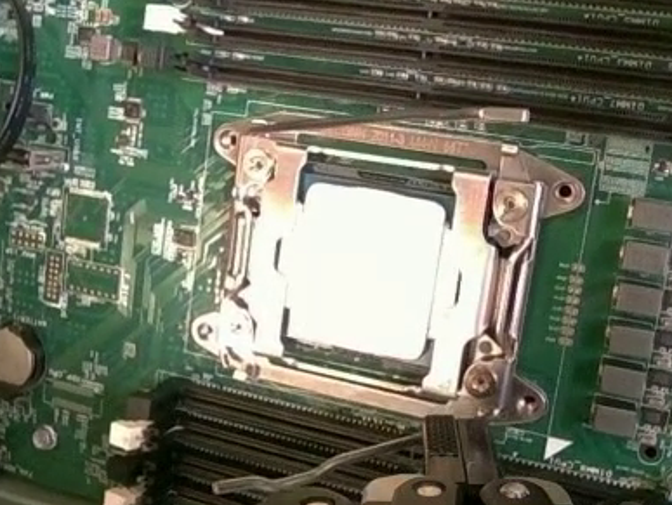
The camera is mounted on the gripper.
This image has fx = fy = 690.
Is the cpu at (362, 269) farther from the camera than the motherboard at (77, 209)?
no
